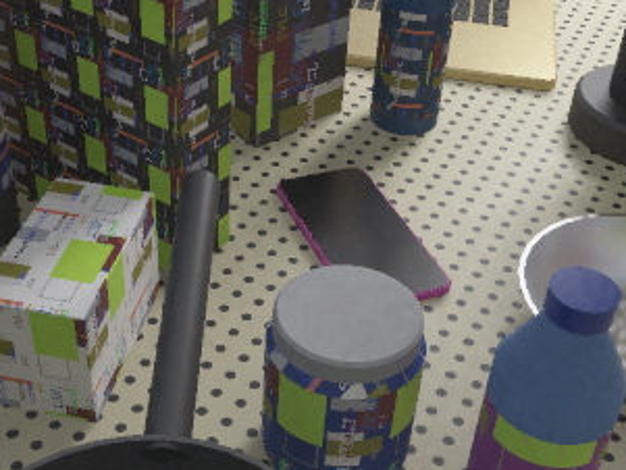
Going straight from the jar near <342, 379> to pixel <315, 25> covers 375 millimetres.
Seen from the camera, pixel <5, 354> lies at a depth of 532 millimetres.
The scene depth at pixel <315, 25> is 765 millimetres.
The bottle near <543, 425> has a depth from the camera of 433 millimetres.
In this image, the depth of pixel <98, 256> is roughly 545 millimetres.
Of the two, pixel <186, 206> and pixel <275, 28>, the one nearest the camera is pixel <186, 206>.
The distance of pixel <275, 28> from the bottle near <543, 425> is about 407 millimetres.
From the look of it, the jar near <342, 379> is 470 millimetres from the camera.
